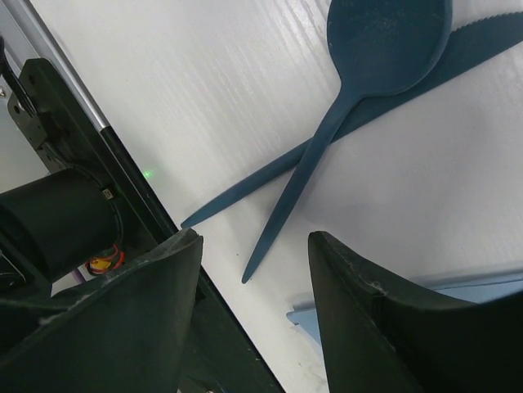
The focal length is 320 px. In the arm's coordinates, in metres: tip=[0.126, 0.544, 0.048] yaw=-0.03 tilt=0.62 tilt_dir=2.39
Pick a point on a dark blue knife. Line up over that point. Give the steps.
Dark blue knife: pixel (487, 37)
Going straight down, the gripper lands at: (275, 212)
Offset right in the image ≈ 0.072 m
Offset up in the image ≈ 0.083 m
Image right, in the arm's axes = (cos(yaw), sin(yaw)) = (cos(-0.03), sin(-0.03)) = (1.000, -0.030)
Image up, in the arm's axes = (-sin(yaw), cos(yaw)) = (0.030, 1.000)
Move = offset right * image right + offset up * image up = 0.072 * (1.000, -0.030) + 0.083 * (0.030, 1.000) = (0.074, 0.081) m
New position = tip + move = (0.126, 0.544) + (0.074, 0.081) = (0.200, 0.625) m
Length of the move = sqrt(0.074^2 + 0.081^2) = 0.110 m
Lined up before moving (within 0.02 m)? 0.110 >= 0.02, so no
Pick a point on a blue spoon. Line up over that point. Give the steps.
Blue spoon: pixel (386, 42)
Going straight down, the gripper lands at: (275, 212)
Offset right in the image ≈ 0.042 m
Offset up in the image ≈ 0.081 m
Image right, in the arm's axes = (cos(yaw), sin(yaw)) = (cos(-0.03), sin(-0.03)) = (1.000, -0.030)
Image up, in the arm's axes = (-sin(yaw), cos(yaw)) = (0.030, 1.000)
Move = offset right * image right + offset up * image up = 0.042 * (1.000, -0.030) + 0.081 * (0.030, 1.000) = (0.044, 0.080) m
New position = tip + move = (0.126, 0.544) + (0.044, 0.080) = (0.170, 0.624) m
Length of the move = sqrt(0.044^2 + 0.080^2) = 0.091 m
Lined up before moving (within 0.02 m)? 0.091 >= 0.02, so no
